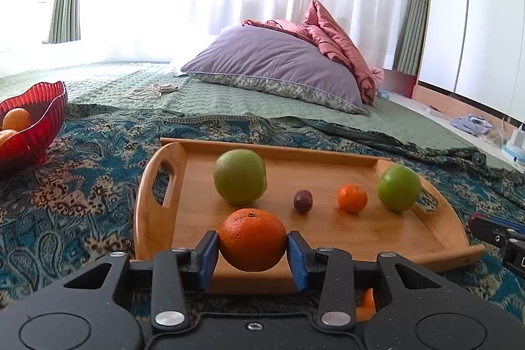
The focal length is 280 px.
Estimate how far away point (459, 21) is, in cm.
112.4
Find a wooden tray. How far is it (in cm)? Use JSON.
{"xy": [388, 236], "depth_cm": 28.9}
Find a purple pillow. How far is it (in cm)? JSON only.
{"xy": [274, 65], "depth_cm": 97.6}
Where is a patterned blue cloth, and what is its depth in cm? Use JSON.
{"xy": [47, 216], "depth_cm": 23.8}
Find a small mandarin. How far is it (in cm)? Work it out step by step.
Location: (352, 199)
Edge pixels: (347, 213), (357, 184)
Size in pixels = sqrt((357 - 347)^2 + (213 - 184)^2) = 31 px
Physical size ≈ 3.6 cm
Depth = focal length * physical size / size in pixels = 280 * 3.6 / 31 = 32.5 cm
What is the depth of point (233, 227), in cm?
14.2
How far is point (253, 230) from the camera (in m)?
0.139
